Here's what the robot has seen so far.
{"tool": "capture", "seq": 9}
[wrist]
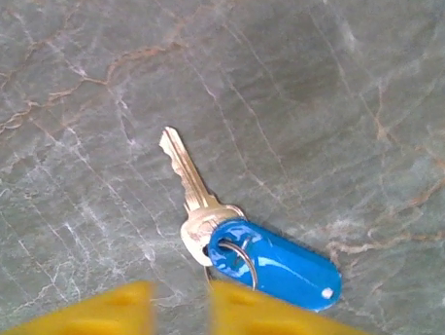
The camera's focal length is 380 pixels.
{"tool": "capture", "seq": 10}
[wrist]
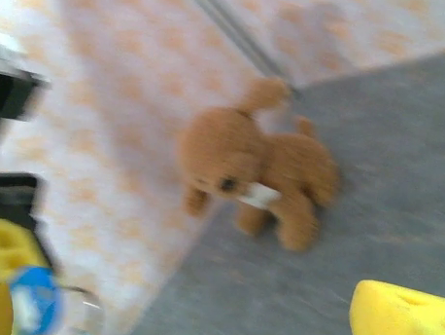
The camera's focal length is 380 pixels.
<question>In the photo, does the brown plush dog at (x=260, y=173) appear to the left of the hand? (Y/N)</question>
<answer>N</answer>
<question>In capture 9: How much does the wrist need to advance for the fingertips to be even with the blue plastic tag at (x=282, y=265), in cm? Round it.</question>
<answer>Close to 3 centimeters.</answer>
